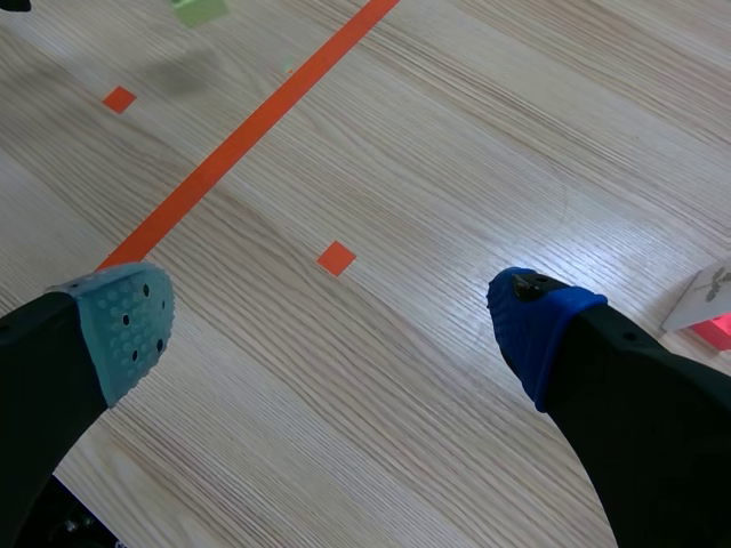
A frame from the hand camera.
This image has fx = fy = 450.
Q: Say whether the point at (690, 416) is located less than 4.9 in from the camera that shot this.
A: yes
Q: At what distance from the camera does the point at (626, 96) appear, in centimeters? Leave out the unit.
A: 35.4
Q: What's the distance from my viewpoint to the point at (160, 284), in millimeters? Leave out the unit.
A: 109
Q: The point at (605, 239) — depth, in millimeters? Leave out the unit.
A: 314
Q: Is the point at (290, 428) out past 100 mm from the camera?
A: yes
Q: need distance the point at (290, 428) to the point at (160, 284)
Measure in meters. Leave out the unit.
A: 0.188
